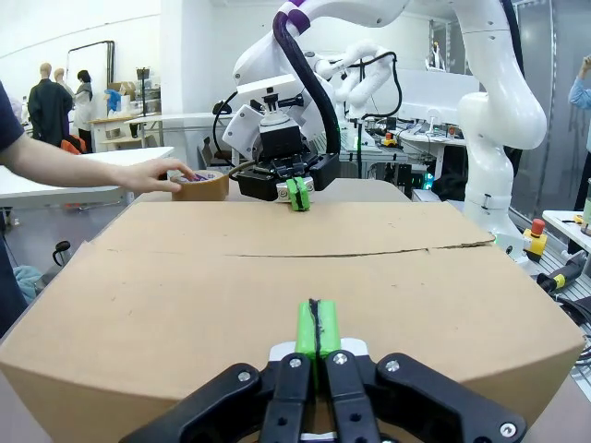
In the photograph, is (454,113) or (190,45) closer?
(454,113)

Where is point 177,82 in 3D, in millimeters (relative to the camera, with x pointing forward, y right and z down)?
(3561, -1384, -1707)

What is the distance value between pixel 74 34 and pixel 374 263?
680.8cm

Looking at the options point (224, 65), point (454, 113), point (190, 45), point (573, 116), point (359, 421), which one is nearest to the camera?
point (359, 421)

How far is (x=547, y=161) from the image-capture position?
2907mm

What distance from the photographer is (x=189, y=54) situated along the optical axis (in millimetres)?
3662

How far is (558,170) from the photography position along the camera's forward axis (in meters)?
2.740

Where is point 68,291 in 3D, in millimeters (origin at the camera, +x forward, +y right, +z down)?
(171, -139, 40)

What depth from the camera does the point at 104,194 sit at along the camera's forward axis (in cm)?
87.8

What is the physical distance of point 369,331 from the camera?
0.154 metres

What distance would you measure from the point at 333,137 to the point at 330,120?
0.073ft

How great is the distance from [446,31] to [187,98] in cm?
440.7

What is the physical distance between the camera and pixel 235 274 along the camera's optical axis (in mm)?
201

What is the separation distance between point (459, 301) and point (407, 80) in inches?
97.24

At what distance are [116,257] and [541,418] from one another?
36.2 centimetres

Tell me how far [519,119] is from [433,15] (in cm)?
559.3

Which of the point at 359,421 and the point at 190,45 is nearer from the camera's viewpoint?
the point at 359,421

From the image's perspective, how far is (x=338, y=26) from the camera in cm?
440.9

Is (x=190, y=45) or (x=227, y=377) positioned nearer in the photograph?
(x=227, y=377)

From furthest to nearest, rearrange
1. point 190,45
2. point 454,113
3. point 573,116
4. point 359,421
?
1. point 190,45
2. point 573,116
3. point 454,113
4. point 359,421

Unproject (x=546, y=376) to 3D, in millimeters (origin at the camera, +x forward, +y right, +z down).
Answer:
(143, 149, 89)

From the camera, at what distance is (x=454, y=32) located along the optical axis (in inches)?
177.00

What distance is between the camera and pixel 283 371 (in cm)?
9.8
